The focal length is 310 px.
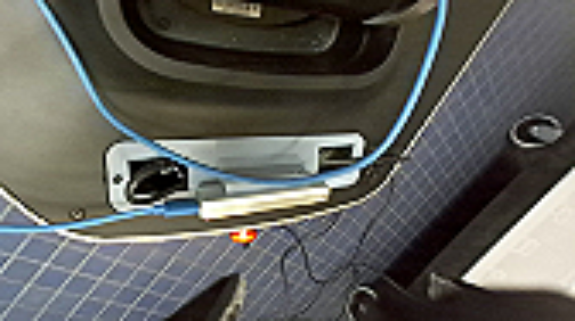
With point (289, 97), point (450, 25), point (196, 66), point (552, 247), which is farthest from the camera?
point (552, 247)

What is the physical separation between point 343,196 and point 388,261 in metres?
0.841

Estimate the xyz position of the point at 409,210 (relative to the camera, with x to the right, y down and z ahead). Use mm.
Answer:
(399, 132, 970)

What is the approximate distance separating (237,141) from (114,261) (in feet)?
1.695

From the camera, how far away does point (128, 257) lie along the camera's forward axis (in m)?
0.617

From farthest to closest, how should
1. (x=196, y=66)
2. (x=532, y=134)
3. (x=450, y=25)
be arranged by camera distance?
(x=532, y=134) > (x=450, y=25) > (x=196, y=66)

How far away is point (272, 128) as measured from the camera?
249 millimetres

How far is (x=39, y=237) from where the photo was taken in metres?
0.525

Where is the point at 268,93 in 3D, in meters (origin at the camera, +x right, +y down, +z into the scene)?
(-0.011, -0.057, 0.234)

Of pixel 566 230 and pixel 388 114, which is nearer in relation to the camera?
pixel 388 114

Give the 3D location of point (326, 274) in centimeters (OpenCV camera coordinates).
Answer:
(13.3, 32.3, 92.9)

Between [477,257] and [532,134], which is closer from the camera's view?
[477,257]

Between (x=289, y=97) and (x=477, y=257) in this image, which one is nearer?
(x=289, y=97)

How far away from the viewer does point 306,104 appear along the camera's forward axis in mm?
252

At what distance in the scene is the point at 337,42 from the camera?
0.284 metres

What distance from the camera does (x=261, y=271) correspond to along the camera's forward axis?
0.803 m

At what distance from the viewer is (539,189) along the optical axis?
84.2 cm

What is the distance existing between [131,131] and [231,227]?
116 millimetres

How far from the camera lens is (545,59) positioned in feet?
3.107

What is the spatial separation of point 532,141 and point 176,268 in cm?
113.8

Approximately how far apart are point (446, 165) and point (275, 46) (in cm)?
87.1

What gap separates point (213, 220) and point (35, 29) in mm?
167

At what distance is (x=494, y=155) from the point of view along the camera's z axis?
1.048m
